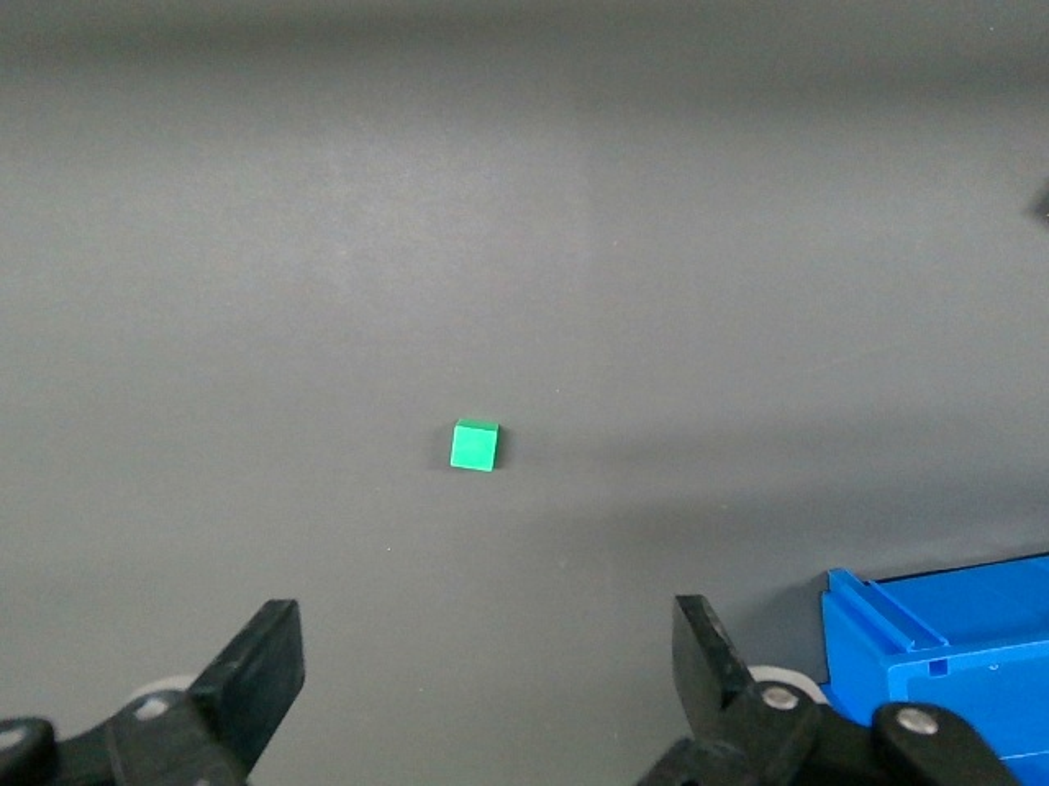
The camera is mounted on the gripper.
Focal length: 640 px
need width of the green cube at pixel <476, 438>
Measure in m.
0.038 m

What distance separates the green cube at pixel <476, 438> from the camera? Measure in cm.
56.0 cm

